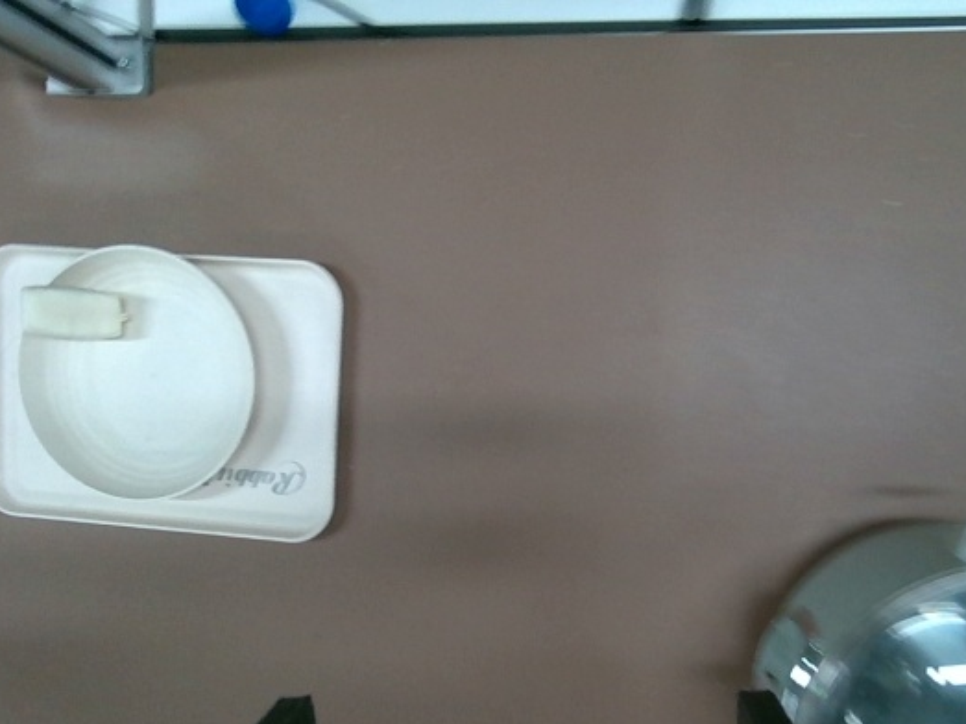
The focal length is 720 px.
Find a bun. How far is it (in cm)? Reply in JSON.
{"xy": [80, 314], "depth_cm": 56.8}
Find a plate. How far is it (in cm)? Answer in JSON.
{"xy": [135, 418], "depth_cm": 58.1}
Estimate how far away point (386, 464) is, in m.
0.563
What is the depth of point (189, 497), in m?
0.581
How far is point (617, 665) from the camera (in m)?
0.557
